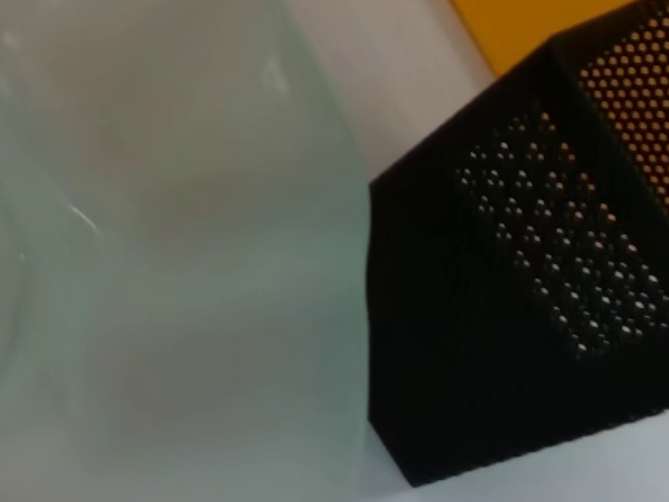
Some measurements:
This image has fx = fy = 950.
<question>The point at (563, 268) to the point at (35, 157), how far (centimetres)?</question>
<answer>13.0 cm</answer>
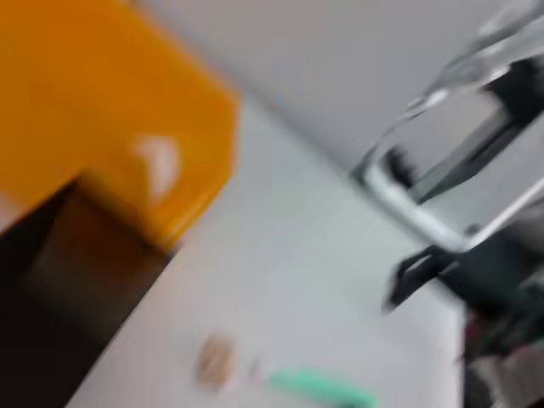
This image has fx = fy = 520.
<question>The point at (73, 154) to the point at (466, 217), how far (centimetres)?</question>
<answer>187.4 cm</answer>
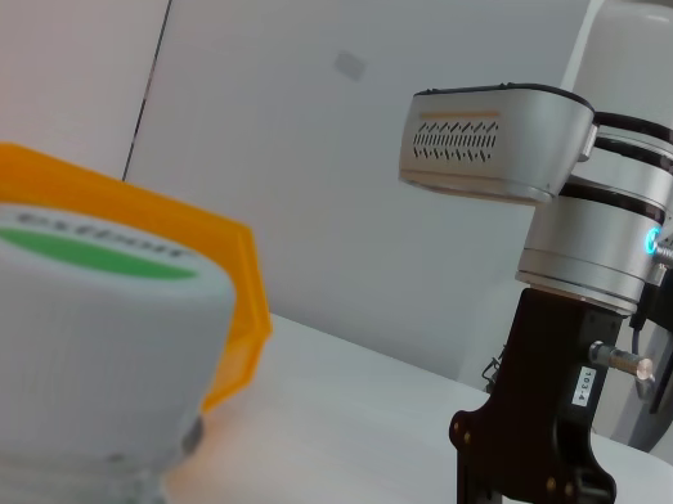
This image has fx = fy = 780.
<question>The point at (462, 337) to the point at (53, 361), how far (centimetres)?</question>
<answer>74.7 cm</answer>
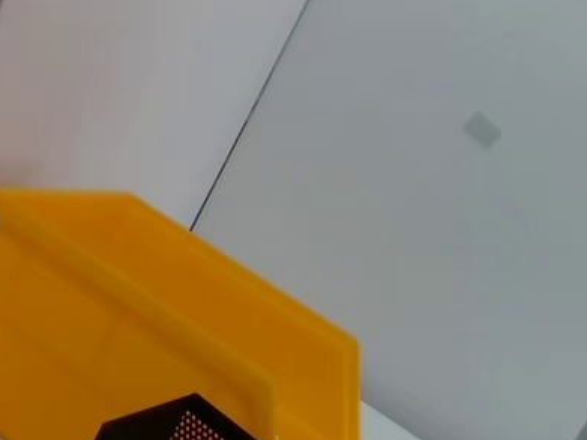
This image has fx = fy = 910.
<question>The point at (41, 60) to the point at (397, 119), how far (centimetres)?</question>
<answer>37.9 cm</answer>
